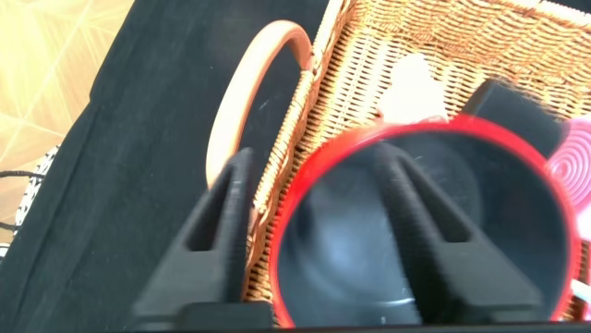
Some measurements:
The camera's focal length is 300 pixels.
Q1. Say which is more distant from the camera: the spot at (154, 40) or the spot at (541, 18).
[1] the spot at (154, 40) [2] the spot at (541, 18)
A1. 1

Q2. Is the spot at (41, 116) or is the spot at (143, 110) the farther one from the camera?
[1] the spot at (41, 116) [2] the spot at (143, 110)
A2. 1

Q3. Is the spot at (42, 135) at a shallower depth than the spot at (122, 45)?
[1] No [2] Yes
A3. 1

